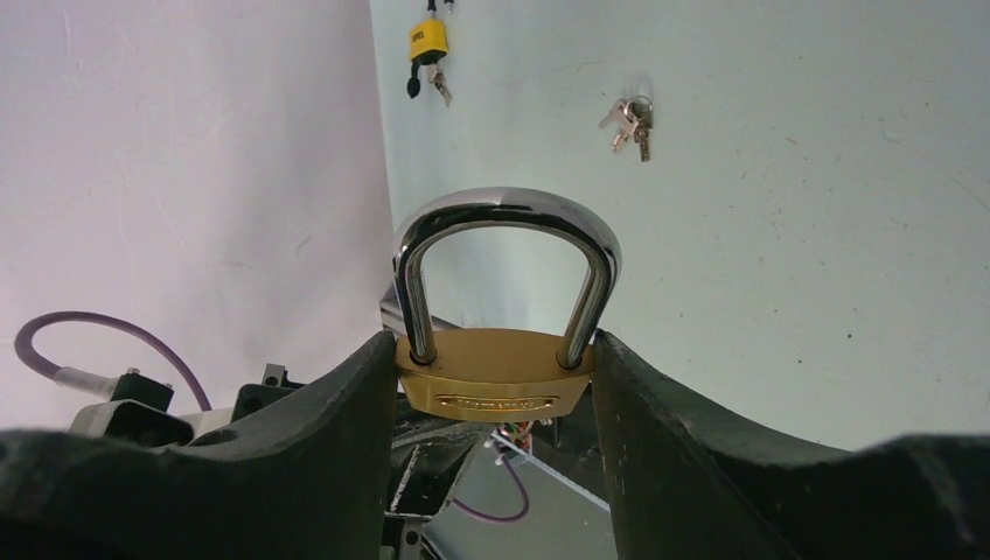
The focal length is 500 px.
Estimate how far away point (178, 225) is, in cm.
63.7
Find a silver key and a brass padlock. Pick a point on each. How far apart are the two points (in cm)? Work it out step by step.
Silver key: pixel (434, 75), depth ≈ 59.2 cm
Brass padlock: pixel (479, 373), depth ≈ 14.2 cm
Offset in the image plane ≈ 27.9 cm
Depth offset = 59.2 - 14.2 = 45.0 cm
Distance = √(offset in the image plane² + depth offset²) = √(27.9² + 45.0²) = 52.9 cm
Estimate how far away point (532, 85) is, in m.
0.49
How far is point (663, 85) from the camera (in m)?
0.39
